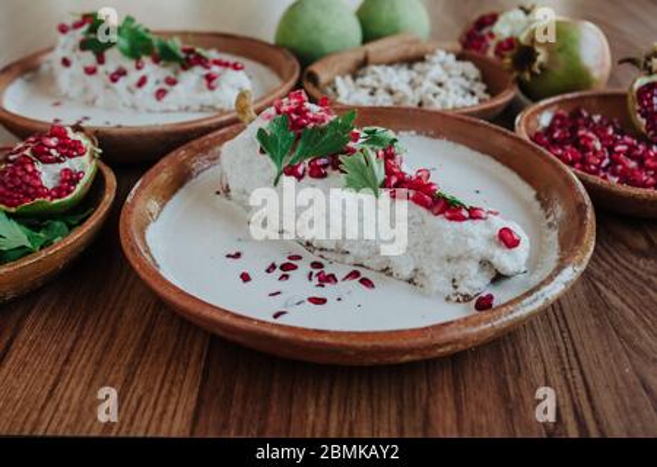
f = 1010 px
<question>Could you estimate how far the whole pomegranate located at 561,59 is from the camera? Give it in inches.</question>
<answer>around 31.9 in</answer>
<question>open gripper how much for the whole pomegranate located at 561,59? Give it in inches.</question>
<answer>around 3.2 in</answer>
